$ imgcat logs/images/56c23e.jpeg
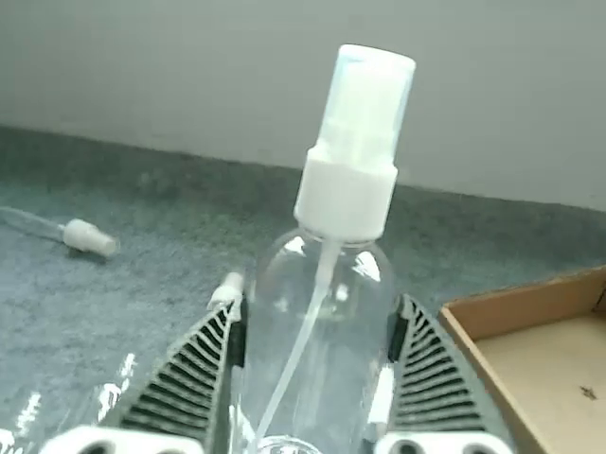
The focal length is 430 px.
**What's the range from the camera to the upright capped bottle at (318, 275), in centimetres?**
10.8 centimetres.

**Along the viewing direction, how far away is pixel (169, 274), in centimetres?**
34.5 centimetres.

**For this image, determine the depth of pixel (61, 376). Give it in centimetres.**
26.5 centimetres.

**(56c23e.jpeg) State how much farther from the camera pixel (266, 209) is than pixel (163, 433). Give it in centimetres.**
35.5 centimetres.

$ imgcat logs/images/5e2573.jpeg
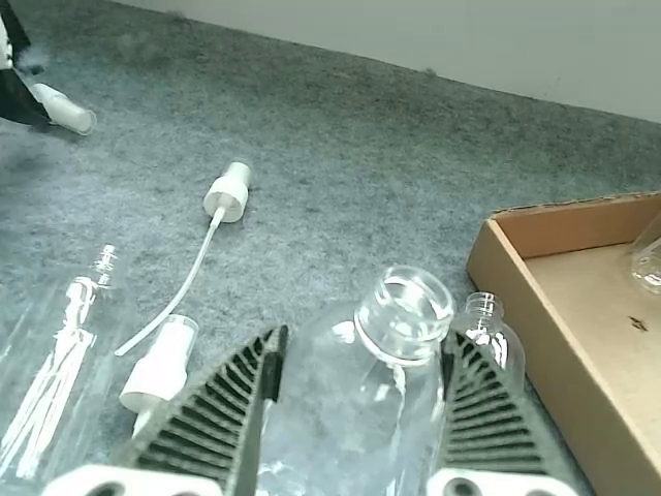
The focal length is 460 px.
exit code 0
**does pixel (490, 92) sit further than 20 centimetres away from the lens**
Yes.

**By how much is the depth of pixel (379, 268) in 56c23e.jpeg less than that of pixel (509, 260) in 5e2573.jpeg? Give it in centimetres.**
11.7 centimetres.

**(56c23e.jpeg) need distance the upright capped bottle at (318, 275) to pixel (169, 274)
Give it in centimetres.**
26.6 centimetres.

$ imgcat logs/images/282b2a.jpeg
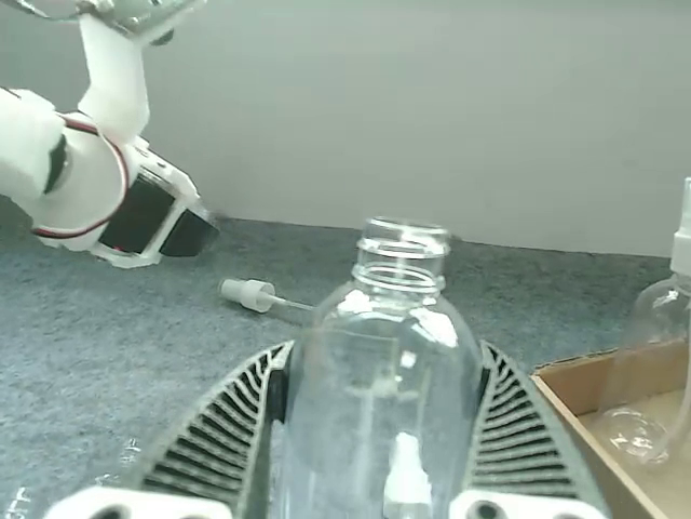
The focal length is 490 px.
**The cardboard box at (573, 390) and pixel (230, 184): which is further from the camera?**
Pixel (230, 184).

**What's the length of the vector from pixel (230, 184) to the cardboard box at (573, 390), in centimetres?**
37.7 centimetres.

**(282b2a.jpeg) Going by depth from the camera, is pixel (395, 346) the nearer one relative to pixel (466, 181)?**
Yes.

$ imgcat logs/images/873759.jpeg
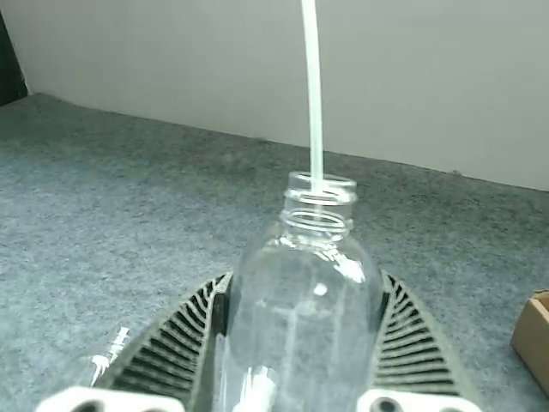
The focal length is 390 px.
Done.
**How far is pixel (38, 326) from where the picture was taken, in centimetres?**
26.4 centimetres.

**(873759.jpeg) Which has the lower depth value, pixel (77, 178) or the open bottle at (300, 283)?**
The open bottle at (300, 283).

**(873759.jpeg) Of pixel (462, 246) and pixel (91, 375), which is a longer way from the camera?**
Pixel (462, 246).

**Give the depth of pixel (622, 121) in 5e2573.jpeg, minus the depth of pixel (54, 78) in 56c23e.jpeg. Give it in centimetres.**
-9.6 centimetres.

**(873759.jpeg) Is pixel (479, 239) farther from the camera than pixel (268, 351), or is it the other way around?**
Pixel (479, 239).

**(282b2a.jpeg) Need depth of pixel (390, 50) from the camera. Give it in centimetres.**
41.0 centimetres.

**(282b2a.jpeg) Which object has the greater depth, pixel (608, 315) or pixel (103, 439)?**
Pixel (608, 315).

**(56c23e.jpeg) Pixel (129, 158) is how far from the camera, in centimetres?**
50.5 centimetres.

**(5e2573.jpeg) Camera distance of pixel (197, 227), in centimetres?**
27.3 centimetres.

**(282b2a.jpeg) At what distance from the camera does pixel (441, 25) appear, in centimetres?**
39.2 centimetres.

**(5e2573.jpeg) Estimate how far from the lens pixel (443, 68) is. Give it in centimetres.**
42.9 centimetres.

